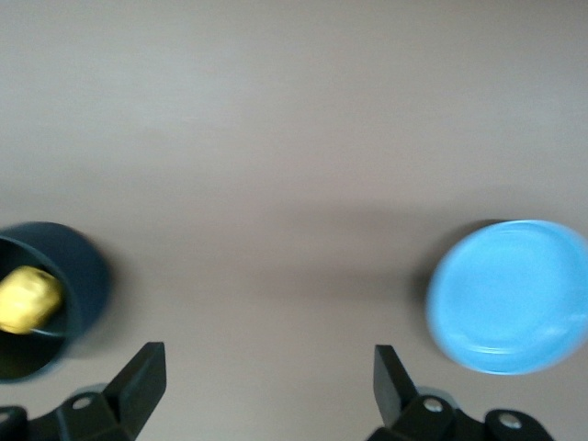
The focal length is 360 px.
L/R of the plate located at (510,297) w.r.t. gripper = right
the pot located at (84,276) horizontal offset from tool tip = 22.3cm left
the pot located at (84,276) approach-axis distance ahead of gripper = 23.1cm
